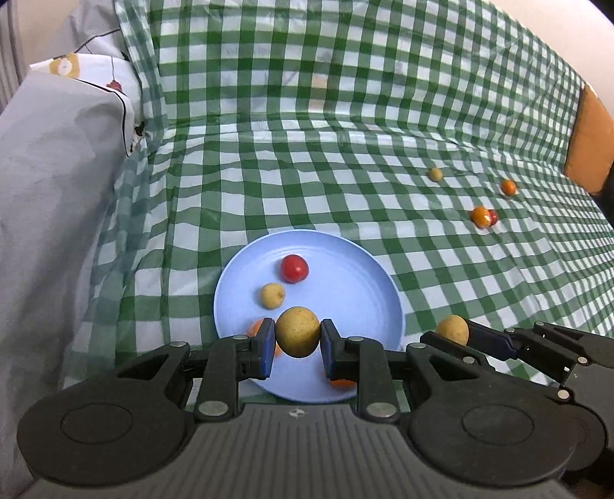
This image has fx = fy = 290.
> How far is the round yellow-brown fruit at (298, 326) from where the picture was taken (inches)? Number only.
5.1
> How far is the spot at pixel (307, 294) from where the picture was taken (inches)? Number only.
12.2
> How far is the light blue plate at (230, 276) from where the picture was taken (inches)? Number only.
11.5
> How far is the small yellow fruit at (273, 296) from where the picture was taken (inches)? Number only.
11.1
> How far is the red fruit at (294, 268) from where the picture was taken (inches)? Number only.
12.0
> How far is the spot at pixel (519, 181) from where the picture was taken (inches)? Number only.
22.9
